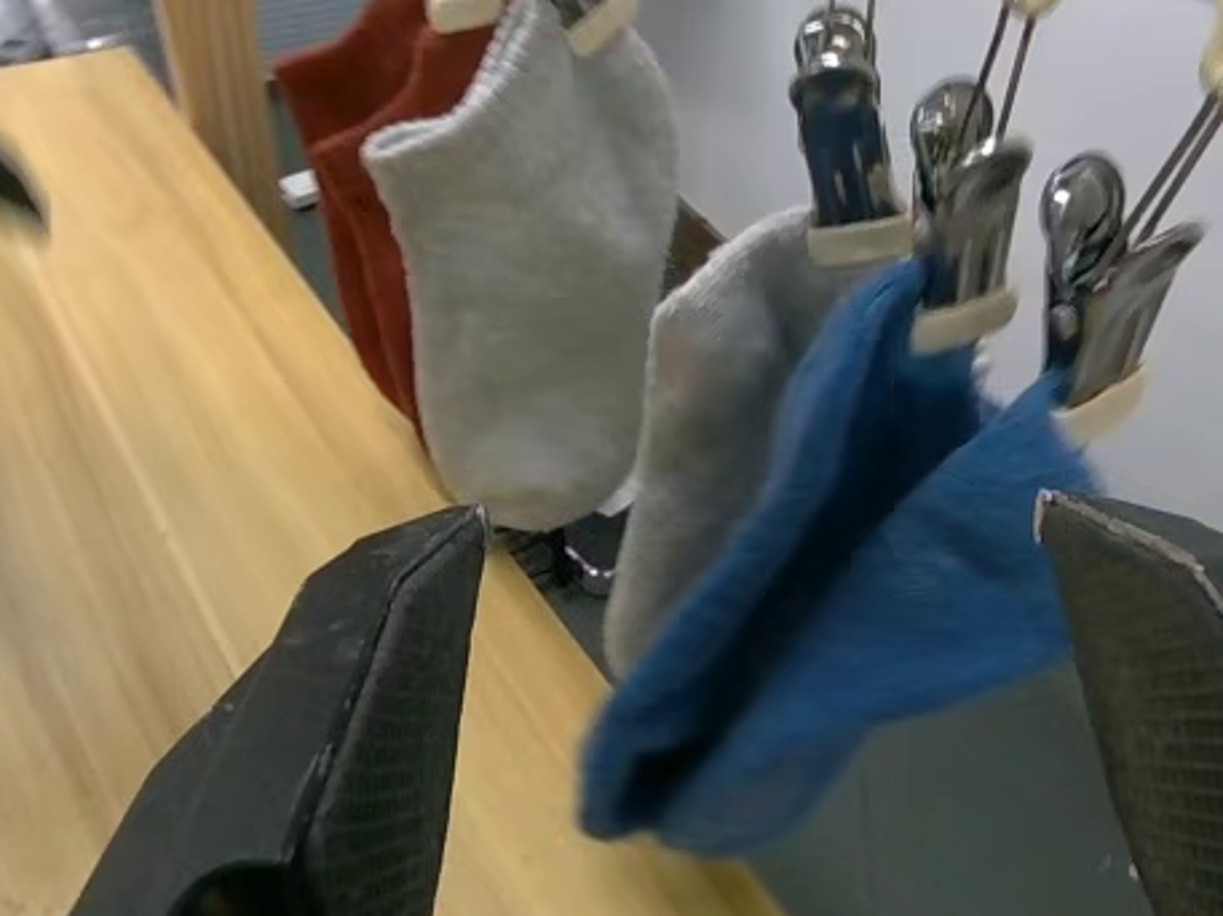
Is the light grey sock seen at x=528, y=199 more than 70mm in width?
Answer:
Yes
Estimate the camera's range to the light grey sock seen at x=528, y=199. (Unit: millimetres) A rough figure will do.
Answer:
307
